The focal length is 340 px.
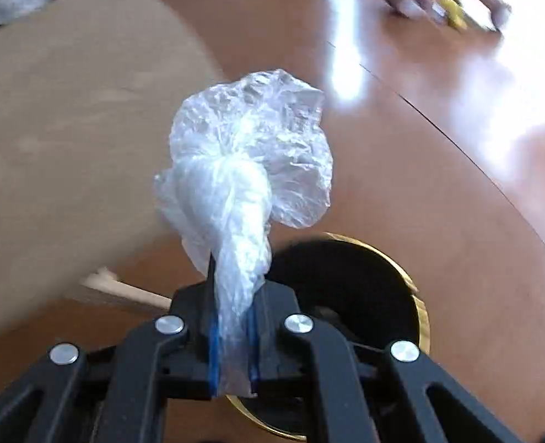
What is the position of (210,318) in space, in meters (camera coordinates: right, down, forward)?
(-0.015, 0.025, 0.084)

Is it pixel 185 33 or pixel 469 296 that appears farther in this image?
pixel 469 296

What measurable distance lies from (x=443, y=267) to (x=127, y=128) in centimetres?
64.8

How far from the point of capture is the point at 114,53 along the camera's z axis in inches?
11.69

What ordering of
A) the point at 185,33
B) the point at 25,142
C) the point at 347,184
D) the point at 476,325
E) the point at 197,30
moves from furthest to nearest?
the point at 197,30 > the point at 347,184 > the point at 476,325 > the point at 185,33 > the point at 25,142

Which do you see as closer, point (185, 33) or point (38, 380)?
point (38, 380)

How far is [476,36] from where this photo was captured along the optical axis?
104.9 centimetres

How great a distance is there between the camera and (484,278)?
2.068 feet

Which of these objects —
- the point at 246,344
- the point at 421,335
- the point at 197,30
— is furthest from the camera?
the point at 197,30

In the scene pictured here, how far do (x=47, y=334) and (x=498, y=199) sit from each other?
3.562 feet

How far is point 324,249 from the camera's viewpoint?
422 millimetres

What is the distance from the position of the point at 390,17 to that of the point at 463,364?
1178mm

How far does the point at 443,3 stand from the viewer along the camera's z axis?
104.0 cm

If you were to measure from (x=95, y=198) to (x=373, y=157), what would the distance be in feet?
2.219

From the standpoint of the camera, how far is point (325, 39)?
3.243 ft

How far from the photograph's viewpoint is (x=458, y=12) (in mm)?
1036

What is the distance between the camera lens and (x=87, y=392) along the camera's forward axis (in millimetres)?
63

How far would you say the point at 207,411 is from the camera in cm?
53.2

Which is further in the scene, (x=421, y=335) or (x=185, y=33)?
(x=421, y=335)

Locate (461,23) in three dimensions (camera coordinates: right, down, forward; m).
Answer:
(0.799, -0.752, 1.040)

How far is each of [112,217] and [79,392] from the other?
173mm

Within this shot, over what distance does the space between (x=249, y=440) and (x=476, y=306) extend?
0.510 meters

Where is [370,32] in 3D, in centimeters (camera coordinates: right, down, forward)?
(36.1, -64.4, 101.7)
